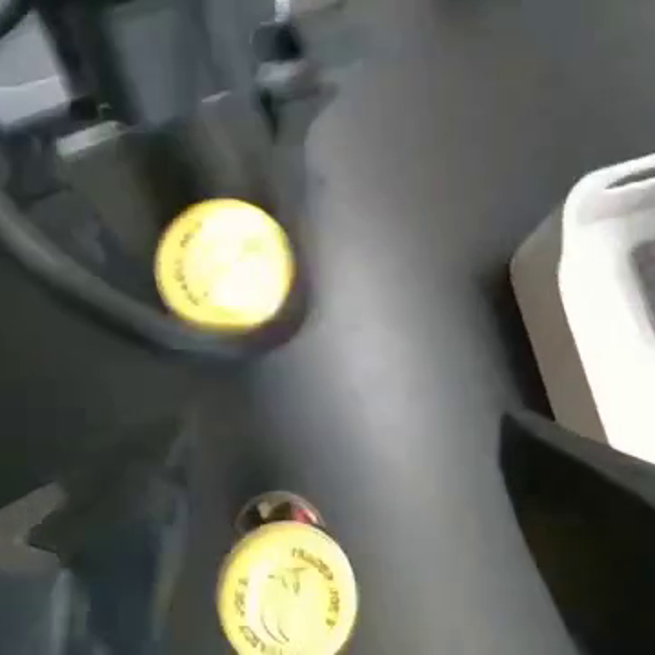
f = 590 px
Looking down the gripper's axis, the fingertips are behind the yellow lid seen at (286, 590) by 7 centimeters.
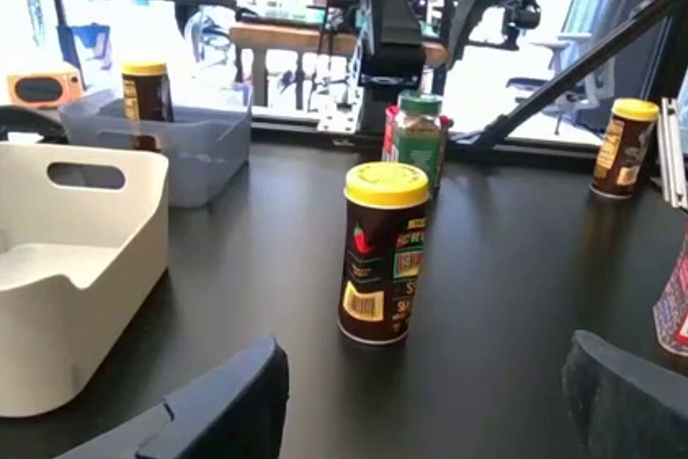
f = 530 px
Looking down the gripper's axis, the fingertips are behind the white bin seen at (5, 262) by 29 centimeters.
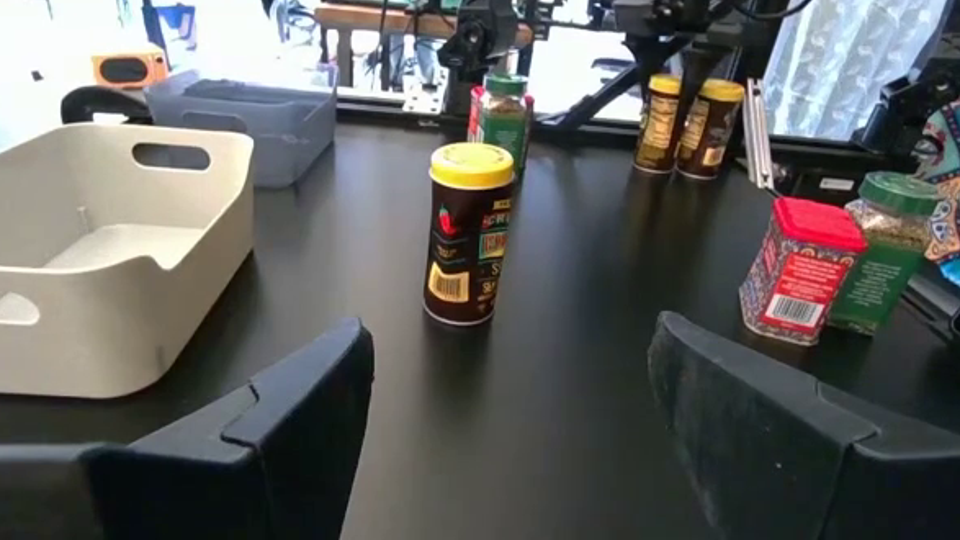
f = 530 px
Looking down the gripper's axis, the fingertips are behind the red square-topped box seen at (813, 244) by 22 centimeters.
